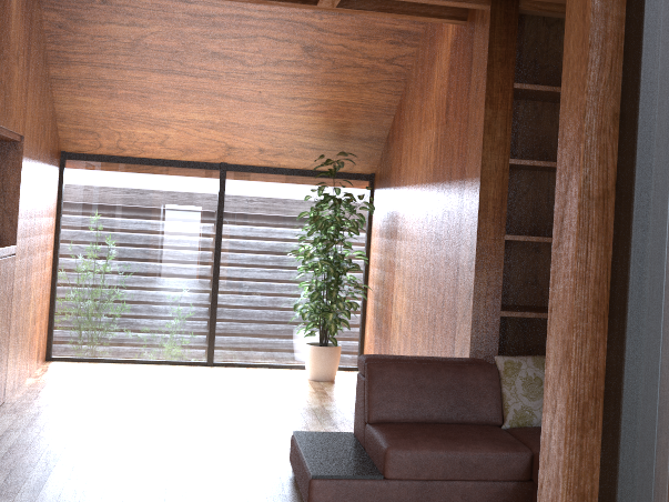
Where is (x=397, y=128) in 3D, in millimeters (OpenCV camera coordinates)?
(450, -872, 6947)

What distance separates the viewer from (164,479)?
175 inches

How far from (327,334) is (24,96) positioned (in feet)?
9.33

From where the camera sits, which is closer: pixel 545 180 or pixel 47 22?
pixel 545 180

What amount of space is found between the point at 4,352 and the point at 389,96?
3021 mm

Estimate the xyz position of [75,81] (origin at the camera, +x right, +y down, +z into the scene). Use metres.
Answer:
(-1.75, -1.15, 6.72)

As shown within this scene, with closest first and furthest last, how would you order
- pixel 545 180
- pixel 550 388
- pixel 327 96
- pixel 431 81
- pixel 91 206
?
pixel 550 388
pixel 545 180
pixel 431 81
pixel 327 96
pixel 91 206

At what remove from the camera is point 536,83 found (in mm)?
5259

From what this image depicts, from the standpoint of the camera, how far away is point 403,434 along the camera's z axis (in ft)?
13.5

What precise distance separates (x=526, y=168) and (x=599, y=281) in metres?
3.77

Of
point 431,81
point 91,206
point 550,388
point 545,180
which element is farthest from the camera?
point 91,206

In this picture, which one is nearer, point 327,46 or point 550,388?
point 550,388

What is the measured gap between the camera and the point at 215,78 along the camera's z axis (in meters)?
6.70

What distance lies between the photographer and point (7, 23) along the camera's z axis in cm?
512

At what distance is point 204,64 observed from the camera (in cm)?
658

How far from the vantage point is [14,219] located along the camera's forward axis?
19.3ft

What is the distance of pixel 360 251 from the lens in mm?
7372

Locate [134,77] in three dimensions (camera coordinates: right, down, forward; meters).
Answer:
(-1.35, -1.18, 6.68)

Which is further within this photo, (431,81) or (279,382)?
(279,382)

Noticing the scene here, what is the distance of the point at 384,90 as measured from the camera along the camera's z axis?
22.4 feet

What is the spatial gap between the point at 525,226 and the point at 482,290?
0.64m

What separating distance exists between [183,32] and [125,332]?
246cm

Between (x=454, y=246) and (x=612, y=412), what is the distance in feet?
12.7
